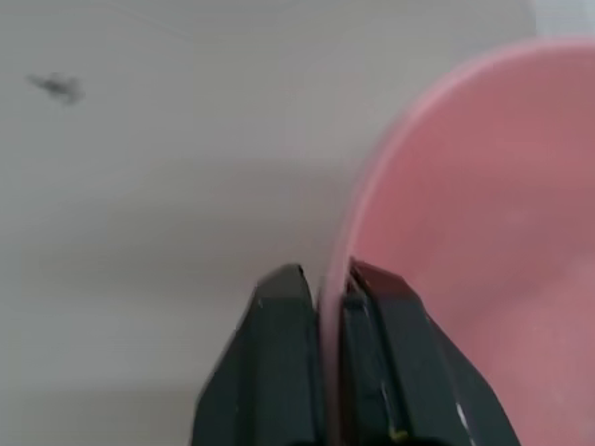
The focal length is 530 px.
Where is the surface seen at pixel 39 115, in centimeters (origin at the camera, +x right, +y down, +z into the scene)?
(-6.9, -2.9, 13.7)

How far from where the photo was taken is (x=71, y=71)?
14.4 centimetres

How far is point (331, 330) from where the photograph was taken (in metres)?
0.078

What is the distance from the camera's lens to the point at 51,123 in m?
0.138

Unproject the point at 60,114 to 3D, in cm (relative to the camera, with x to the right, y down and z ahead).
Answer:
(-6.4, -2.9, 13.9)

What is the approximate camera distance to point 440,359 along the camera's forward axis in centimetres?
6.7

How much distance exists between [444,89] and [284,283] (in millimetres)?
42

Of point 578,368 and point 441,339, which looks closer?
point 441,339

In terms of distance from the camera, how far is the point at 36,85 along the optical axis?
0.139 metres

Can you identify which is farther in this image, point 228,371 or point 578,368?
point 578,368

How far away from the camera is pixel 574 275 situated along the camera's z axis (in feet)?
0.471

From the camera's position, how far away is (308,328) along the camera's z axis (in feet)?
0.229

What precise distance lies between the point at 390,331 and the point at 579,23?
25.0 centimetres

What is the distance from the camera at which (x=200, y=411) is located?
0.064m
